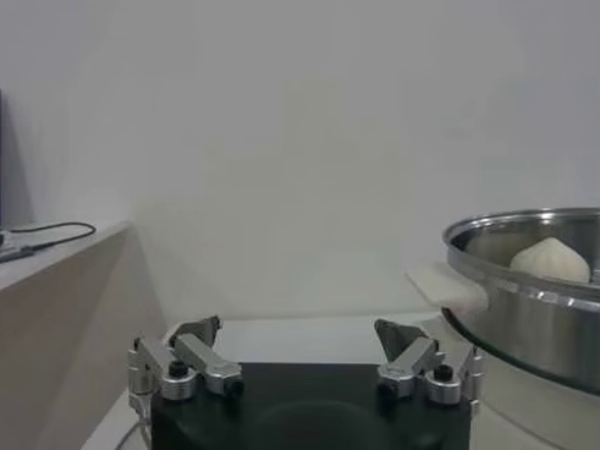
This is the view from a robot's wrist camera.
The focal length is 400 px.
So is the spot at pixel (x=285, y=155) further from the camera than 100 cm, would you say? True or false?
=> False
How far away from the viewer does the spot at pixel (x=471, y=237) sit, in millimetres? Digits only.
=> 452
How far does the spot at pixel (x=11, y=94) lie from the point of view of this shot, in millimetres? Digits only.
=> 684
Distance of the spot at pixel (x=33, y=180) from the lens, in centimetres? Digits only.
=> 70.7
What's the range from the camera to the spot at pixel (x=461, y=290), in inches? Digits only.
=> 13.1
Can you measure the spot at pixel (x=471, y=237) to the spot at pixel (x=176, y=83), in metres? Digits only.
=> 0.523
